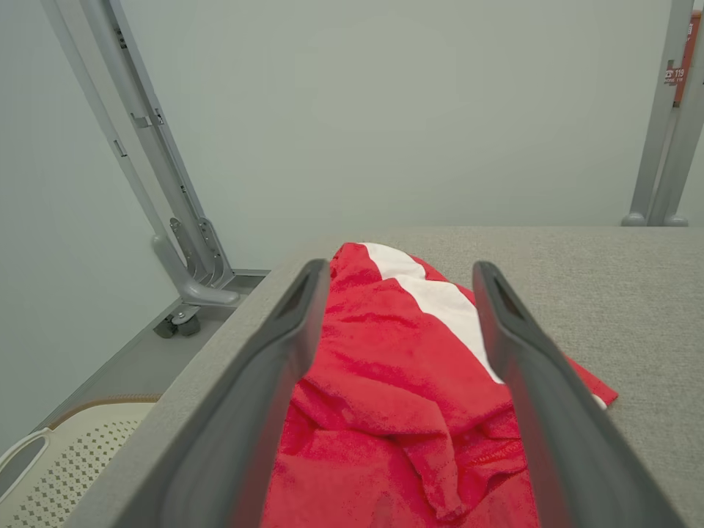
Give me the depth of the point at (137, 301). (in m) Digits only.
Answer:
0.851
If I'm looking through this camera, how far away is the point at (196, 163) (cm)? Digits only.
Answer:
89.0
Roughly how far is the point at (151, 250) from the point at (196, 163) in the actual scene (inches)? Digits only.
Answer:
9.1
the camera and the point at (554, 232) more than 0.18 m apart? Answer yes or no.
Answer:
Yes
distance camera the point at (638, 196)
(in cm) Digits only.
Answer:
60.6
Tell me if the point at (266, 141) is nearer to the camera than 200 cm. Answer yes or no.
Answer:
Yes
